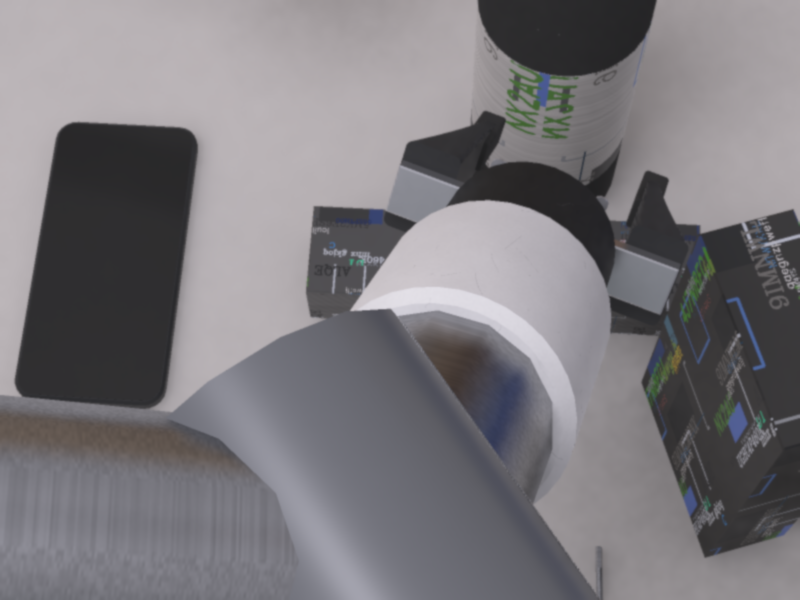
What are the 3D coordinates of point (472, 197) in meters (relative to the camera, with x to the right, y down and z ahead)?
(0.021, -0.030, 0.460)

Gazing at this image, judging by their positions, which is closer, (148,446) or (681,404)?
(148,446)

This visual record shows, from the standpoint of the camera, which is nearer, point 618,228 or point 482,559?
point 482,559

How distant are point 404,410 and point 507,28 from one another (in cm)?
36.1

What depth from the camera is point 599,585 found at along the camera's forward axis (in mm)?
718

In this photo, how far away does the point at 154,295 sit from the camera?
77.6cm

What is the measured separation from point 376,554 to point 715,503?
1.370 feet

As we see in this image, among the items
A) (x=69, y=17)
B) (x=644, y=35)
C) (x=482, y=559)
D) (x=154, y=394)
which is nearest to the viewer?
(x=482, y=559)

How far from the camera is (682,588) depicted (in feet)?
2.376

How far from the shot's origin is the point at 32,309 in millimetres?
774

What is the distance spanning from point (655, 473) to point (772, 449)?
0.549 feet

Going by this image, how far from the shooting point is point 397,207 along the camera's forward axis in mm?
505

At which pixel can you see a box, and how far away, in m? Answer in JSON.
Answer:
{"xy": [734, 383], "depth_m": 0.607}

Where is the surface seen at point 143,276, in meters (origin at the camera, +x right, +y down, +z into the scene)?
(-0.128, -0.012, 0.780)

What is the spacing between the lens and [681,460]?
0.723 meters

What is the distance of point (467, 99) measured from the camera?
0.825 metres

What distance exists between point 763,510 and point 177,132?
1.164 ft

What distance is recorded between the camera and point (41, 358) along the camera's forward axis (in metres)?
0.764
